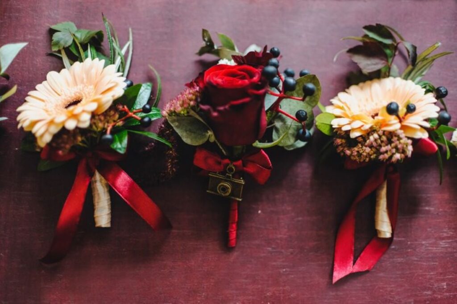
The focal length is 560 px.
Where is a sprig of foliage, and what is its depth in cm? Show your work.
Location: (216, 50)
Edges: (203, 42), (241, 54)
Span in the image = √((241 − 203)² + (54 − 42)²) = 40 px
True span ≈ 2.5 cm
Distance from the camera = focal length × true span ÷ span in the image = 560 × 2.5 ÷ 40 = 35.0 cm
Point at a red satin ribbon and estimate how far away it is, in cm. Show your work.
Location: (80, 194)
Edges: (41, 259), (134, 182)
Span in the image = √((134 − 41)² + (259 − 182)²) = 121 px
True span ≈ 7.2 cm
Distance from the camera = focal length × true span ÷ span in the image = 560 × 7.2 ÷ 121 = 33.3 cm
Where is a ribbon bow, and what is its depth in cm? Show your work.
Location: (349, 217)
Edges: (334, 282), (421, 139)
Span in the image = √((421 − 334)² + (282 − 139)²) = 167 px
True span ≈ 10.7 cm
Distance from the camera = focal length × true span ÷ span in the image = 560 × 10.7 ÷ 167 = 35.9 cm
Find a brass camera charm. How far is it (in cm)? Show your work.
Location: (226, 184)
Edges: (209, 179), (242, 189)
Span in the image = √((242 − 209)² + (189 − 179)²) = 34 px
True span ≈ 2.1 cm
Distance from the camera = focal length × true span ÷ span in the image = 560 × 2.1 ÷ 34 = 34.6 cm
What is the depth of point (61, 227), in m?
0.329
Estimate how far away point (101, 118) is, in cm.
31.1
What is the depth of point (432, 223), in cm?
36.6
